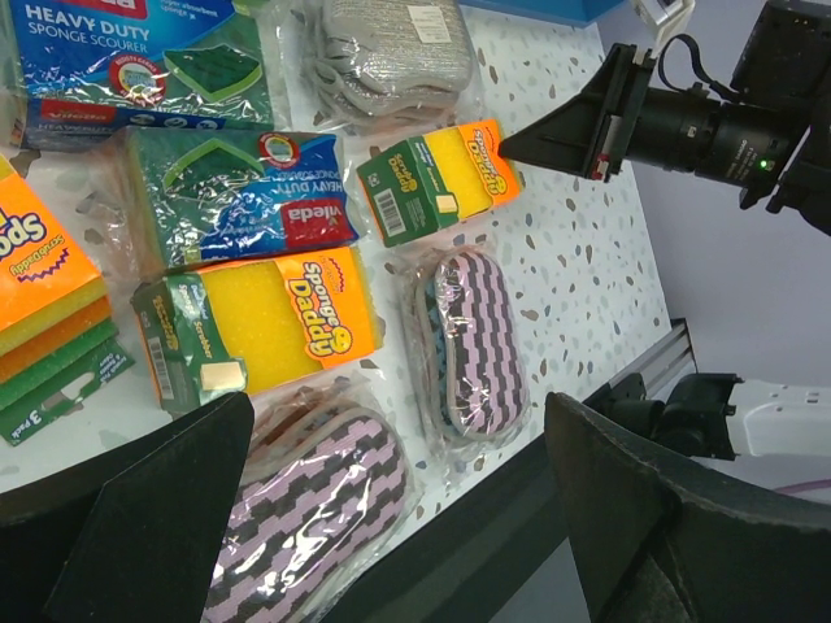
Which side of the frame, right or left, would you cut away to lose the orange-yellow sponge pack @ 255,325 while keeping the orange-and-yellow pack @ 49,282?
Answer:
right
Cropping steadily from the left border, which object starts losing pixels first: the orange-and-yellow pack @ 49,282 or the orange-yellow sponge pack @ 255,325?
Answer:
the orange-and-yellow pack
